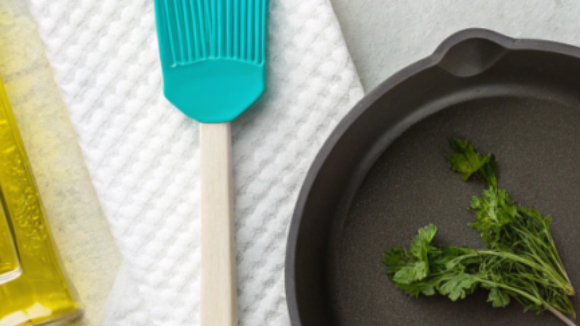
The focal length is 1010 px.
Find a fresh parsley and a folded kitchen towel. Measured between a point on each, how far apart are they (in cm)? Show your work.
Fresh parsley: pixel (500, 252), depth ≈ 44.3 cm
Folded kitchen towel: pixel (95, 24), depth ≈ 45.8 cm
Difference across the image ≈ 20.7 cm
Depth difference = 45.8 − 44.3 = 1.5 cm
Distance = √(difference across the image² + depth difference²) = √(20.7² + 1.5²) = 20.8 cm
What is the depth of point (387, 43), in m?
0.479
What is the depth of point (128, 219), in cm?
45.9
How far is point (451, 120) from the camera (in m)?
0.472
